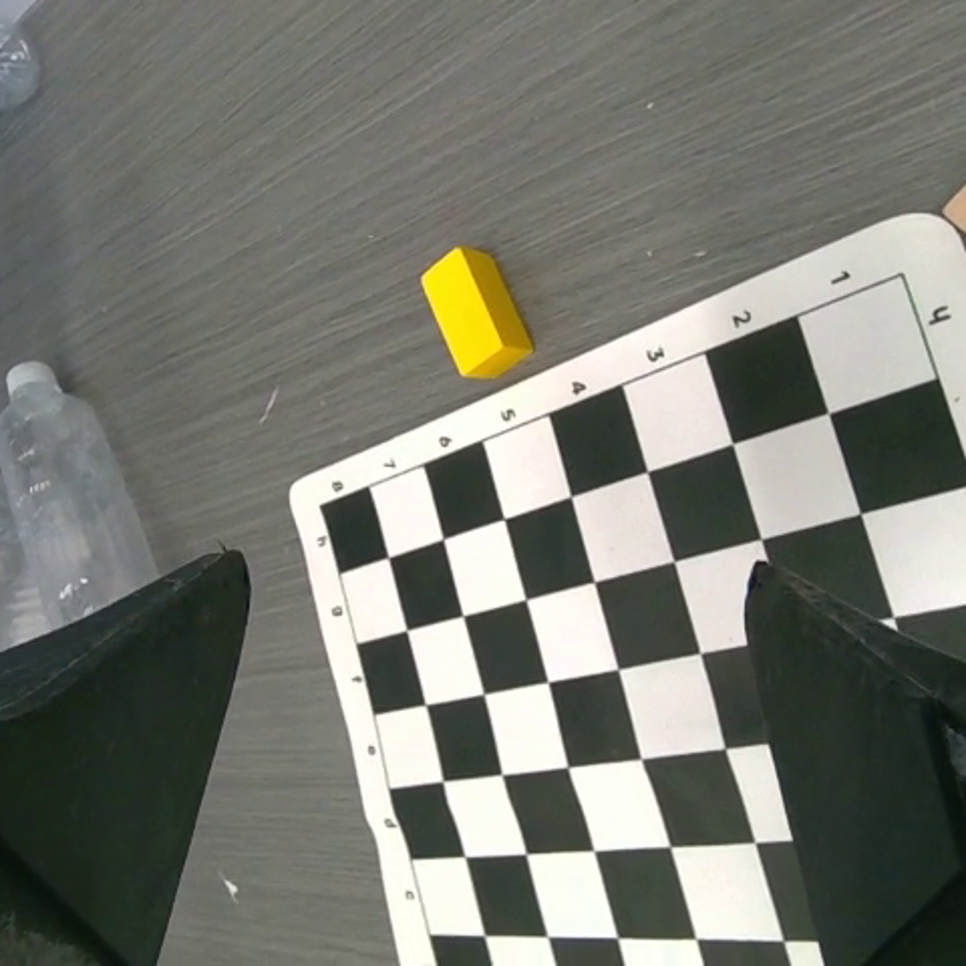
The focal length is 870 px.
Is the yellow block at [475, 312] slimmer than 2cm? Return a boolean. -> False
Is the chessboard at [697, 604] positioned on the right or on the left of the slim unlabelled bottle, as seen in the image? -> right
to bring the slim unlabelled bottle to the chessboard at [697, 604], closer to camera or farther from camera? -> closer
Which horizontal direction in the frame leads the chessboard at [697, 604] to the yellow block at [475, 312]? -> left
